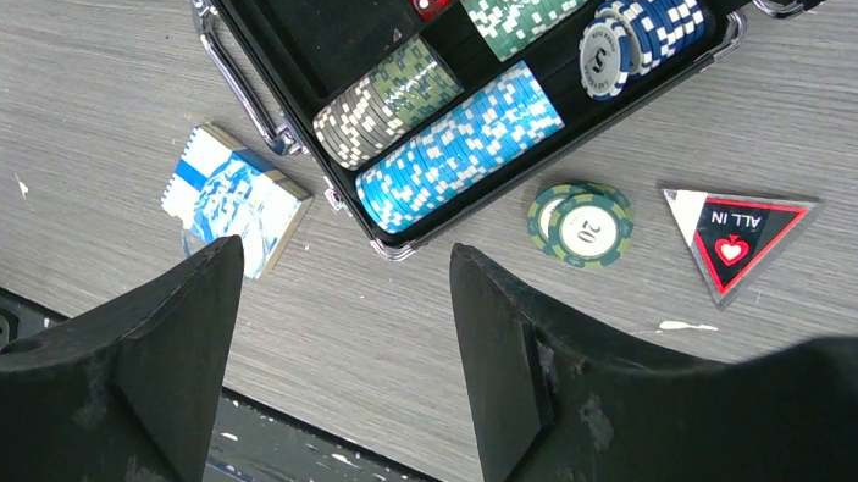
What is the lateral distance, with direction, from the gripper tips to the blue card deck? Report lengths in cm. Tell me briefly.
Something like 7.4 cm left.
Advance the TCP 20 cm along its approach direction: would it remain short of the blue card deck? Write 1 for yes and 0 for no.
0
